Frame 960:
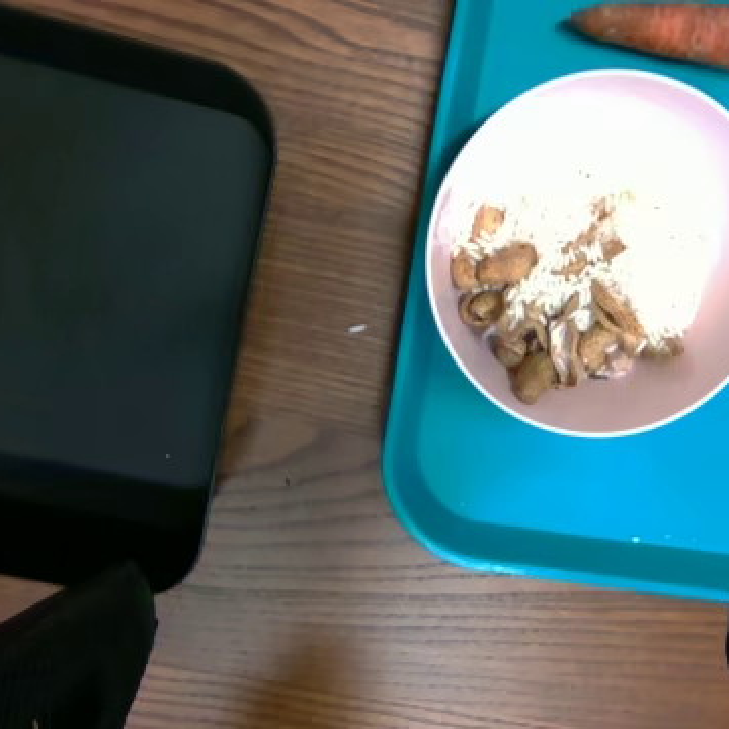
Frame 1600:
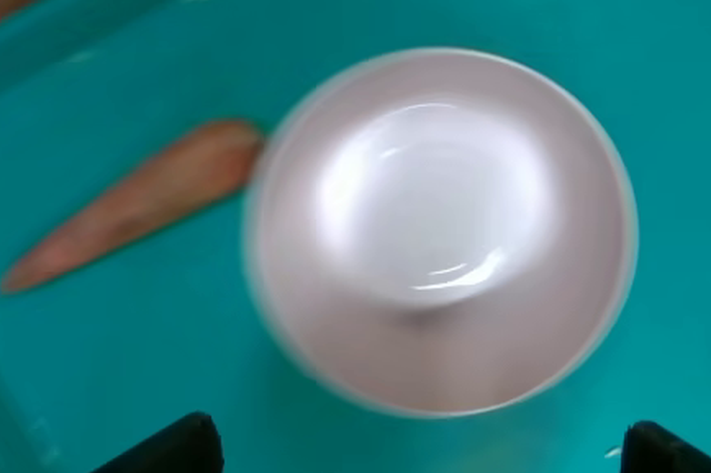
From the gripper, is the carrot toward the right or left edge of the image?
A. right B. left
B. left
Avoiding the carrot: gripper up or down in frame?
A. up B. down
B. down
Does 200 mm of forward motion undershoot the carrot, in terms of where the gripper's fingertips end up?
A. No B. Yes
A. No
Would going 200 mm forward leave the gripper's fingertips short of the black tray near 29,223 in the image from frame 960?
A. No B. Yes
A. No
